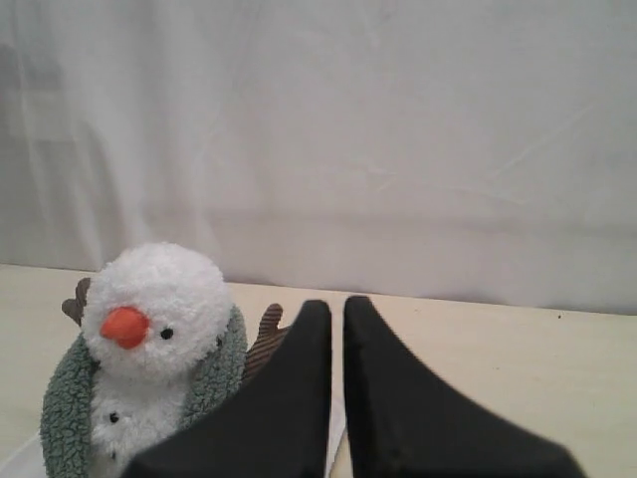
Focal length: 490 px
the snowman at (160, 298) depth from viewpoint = 34 centimeters
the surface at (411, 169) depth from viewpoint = 67 centimeters
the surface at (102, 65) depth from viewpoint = 71 centimeters
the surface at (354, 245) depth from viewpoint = 72 centimeters
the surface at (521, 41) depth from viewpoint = 59 centimeters
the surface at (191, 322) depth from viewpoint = 34 centimeters
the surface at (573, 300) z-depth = 68 centimeters
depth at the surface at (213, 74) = 68 centimeters
